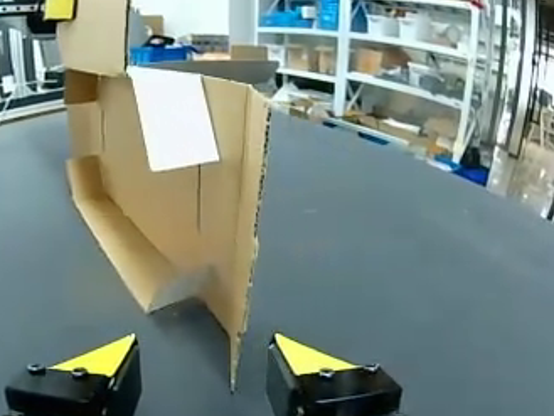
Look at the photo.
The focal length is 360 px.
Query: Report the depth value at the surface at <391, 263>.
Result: 11 inches
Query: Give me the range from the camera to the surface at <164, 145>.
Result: 6 inches
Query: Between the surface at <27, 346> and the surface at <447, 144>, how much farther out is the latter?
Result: 91 inches
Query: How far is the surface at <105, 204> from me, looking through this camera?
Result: 13 inches
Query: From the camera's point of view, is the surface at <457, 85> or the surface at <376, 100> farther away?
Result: the surface at <376, 100>
